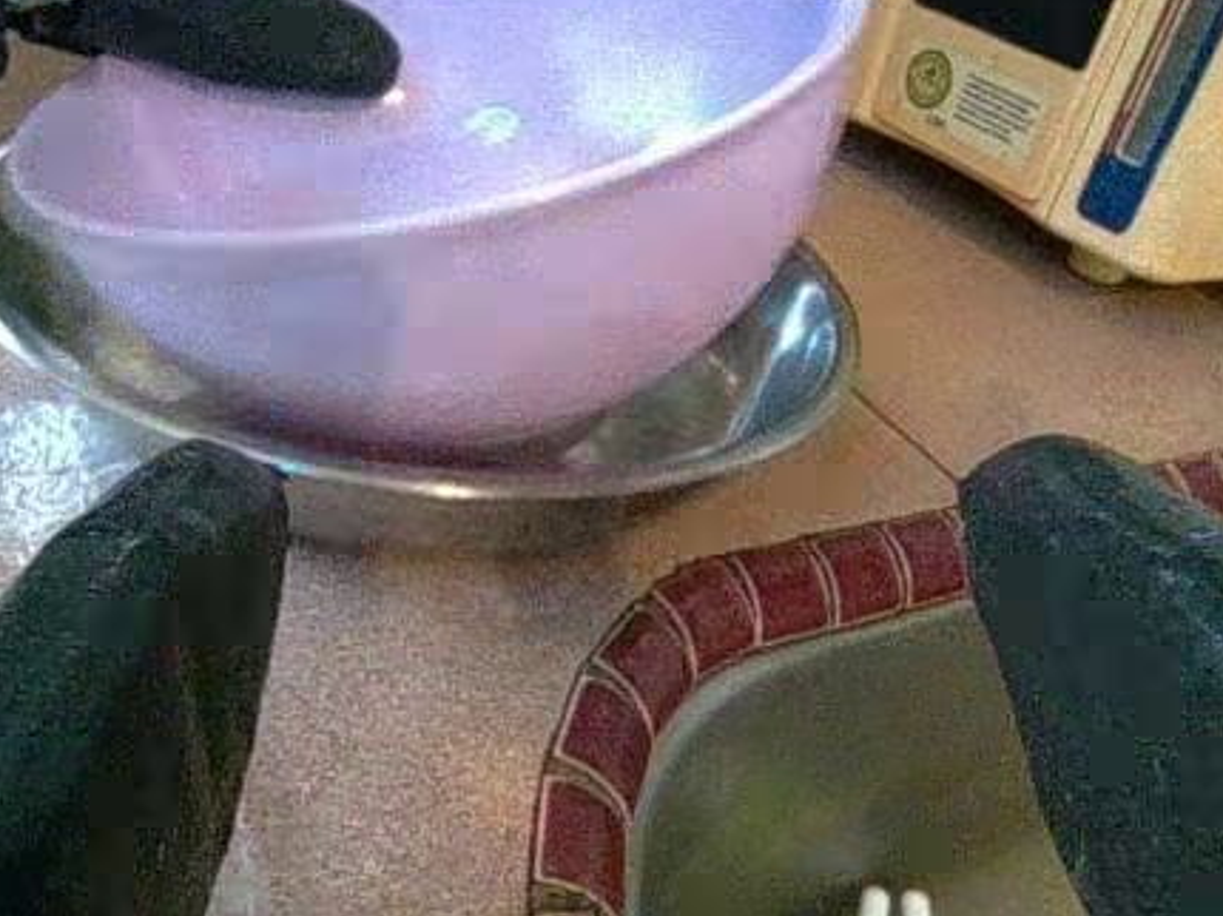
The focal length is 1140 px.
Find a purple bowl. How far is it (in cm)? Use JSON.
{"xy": [465, 260], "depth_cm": 14.3}
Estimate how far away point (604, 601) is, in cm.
20.2
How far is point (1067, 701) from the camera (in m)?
0.082
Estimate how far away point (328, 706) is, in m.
0.172
